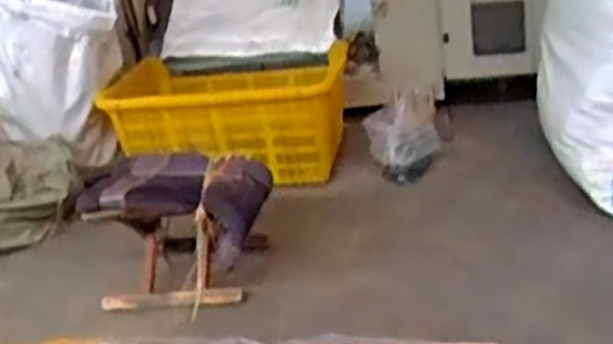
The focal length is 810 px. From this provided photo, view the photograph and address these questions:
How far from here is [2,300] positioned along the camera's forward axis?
1857mm

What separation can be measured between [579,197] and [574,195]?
0.060 ft

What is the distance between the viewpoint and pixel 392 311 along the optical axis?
1.489 metres

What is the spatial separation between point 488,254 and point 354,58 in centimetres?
101.1

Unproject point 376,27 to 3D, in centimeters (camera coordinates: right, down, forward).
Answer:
(20.3, -41.9, 234.0)

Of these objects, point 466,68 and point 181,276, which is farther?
point 466,68

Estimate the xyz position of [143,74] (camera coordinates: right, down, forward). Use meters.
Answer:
(-0.420, -0.253, 2.134)

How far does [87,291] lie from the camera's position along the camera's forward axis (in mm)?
1908

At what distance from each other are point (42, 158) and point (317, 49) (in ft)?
2.515

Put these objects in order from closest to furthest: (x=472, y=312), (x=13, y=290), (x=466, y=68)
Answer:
1. (x=472, y=312)
2. (x=13, y=290)
3. (x=466, y=68)

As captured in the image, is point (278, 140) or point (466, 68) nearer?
point (278, 140)

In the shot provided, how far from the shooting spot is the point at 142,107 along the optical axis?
1.955 m

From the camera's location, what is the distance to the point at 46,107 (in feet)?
6.623

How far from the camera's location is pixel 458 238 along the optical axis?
161.5 cm

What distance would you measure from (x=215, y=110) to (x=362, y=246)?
1.779 feet

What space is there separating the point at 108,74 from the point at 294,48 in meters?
0.504

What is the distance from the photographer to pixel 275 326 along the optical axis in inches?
62.20

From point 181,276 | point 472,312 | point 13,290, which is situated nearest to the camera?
point 472,312

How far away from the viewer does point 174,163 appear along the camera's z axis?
1.680 m

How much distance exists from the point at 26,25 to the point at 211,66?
1.765 feet

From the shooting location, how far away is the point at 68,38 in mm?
1922

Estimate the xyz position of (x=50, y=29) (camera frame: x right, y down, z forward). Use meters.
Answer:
(-0.586, -0.328, 1.918)

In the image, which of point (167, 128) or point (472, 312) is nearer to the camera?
point (472, 312)
